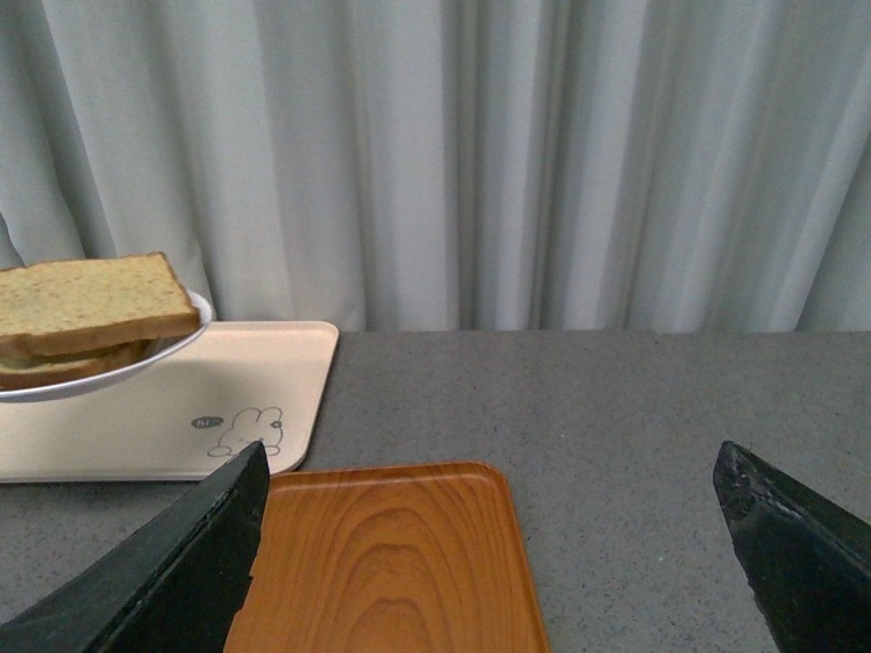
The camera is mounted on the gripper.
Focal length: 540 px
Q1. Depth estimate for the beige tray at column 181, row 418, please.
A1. 0.546 m

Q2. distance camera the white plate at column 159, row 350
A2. 0.418 m

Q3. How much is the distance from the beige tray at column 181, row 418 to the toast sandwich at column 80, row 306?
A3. 0.180 m

